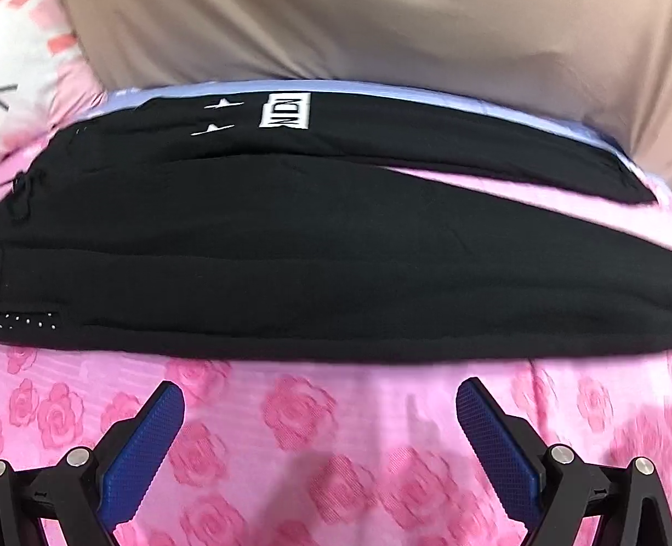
I need the actual distance from the pants at (263, 262) to pixel (195, 414), not the on-screen one.
A: 132 millimeters B: 55 millimeters C: 85 millimeters
Answer:
C
How distant is pixel (433, 131) from pixel (136, 141)?
A: 2352 millimeters B: 1210 millimeters C: 622 millimeters D: 320 millimeters
Answer:
D
Distance of the pants at (263, 262) from the lens?
A: 346 millimeters B: 172 millimeters
Answer:
B
